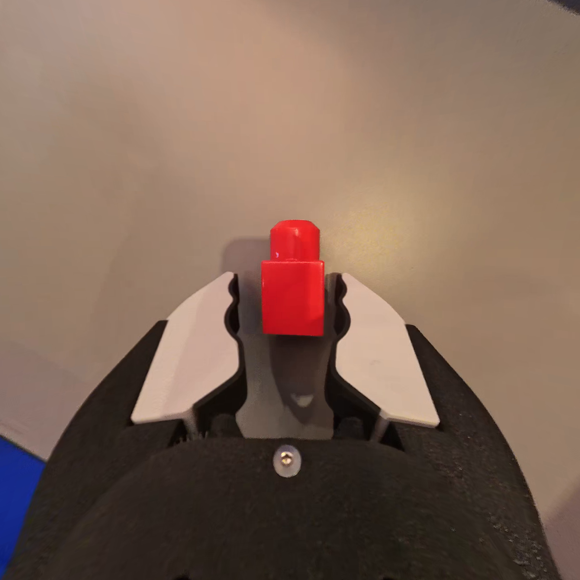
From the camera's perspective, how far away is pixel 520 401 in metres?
0.146

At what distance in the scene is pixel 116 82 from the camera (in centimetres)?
14.6

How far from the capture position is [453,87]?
12.8 cm

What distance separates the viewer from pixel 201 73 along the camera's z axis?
0.140 metres

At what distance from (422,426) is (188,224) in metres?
0.154

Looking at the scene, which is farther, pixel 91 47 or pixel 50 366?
pixel 50 366

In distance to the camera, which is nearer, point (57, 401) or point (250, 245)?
point (250, 245)

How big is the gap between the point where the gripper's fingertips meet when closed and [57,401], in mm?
200

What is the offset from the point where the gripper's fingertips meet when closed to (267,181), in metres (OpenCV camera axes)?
(-0.012, -0.057, 0.000)

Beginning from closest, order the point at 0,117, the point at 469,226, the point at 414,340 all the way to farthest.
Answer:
the point at 414,340 < the point at 469,226 < the point at 0,117

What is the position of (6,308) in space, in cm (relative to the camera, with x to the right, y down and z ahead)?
(-20.5, 1.3, 17.6)

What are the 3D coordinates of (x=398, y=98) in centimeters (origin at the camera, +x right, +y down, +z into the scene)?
(5.8, -10.3, 13.1)

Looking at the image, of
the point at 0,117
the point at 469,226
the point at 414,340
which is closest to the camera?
the point at 414,340

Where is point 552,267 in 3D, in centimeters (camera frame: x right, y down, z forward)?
(14.5, -1.2, 13.4)

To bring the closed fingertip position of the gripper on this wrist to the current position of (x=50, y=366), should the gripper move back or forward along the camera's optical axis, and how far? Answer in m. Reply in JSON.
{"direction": "forward", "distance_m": 0.035}

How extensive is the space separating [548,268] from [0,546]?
0.350 m

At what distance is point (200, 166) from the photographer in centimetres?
14.8

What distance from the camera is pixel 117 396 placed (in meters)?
0.065

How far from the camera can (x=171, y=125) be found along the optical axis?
0.146m

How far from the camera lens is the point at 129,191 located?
0.154 meters

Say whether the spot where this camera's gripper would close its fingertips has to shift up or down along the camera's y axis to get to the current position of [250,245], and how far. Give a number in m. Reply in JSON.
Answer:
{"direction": "up", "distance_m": 0.020}

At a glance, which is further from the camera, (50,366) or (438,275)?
(50,366)

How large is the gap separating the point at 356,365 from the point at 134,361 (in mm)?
68

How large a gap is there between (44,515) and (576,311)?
22.6cm

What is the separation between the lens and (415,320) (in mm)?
147

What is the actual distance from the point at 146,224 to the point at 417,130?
0.169 metres

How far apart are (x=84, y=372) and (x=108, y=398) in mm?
155
